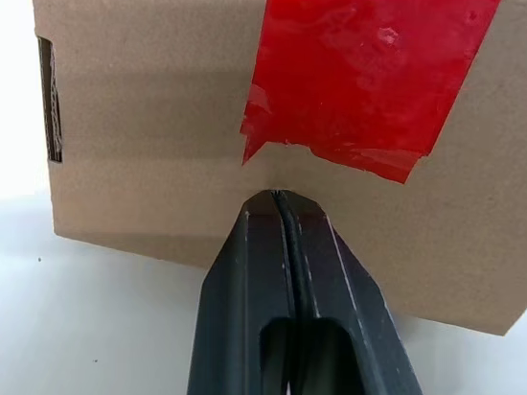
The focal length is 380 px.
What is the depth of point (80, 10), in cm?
8.3
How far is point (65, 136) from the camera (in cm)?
9.6
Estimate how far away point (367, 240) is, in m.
0.098
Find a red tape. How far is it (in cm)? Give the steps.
Pixel: (371, 39)
Endpoints: (258, 46), (459, 87)
Span in the image = √((459 - 258)² + (87 - 46)²) = 205 px
True span ≈ 4.2 cm
Distance = focal length · true span / span in the image = 380 · 4.2 / 205 = 7.8 cm
